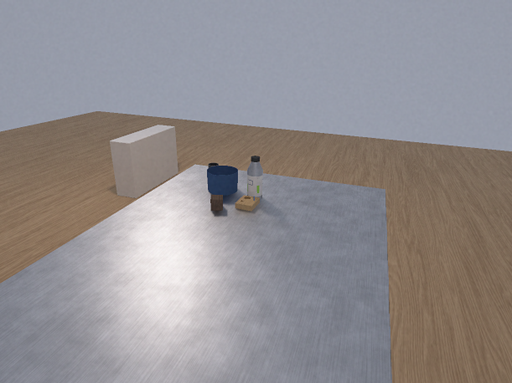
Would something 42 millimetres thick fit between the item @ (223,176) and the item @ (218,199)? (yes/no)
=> yes
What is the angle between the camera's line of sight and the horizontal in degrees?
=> 22
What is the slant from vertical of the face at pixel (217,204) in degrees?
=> 1
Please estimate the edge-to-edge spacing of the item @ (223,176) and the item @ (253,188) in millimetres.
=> 53
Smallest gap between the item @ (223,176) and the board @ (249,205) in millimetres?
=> 64
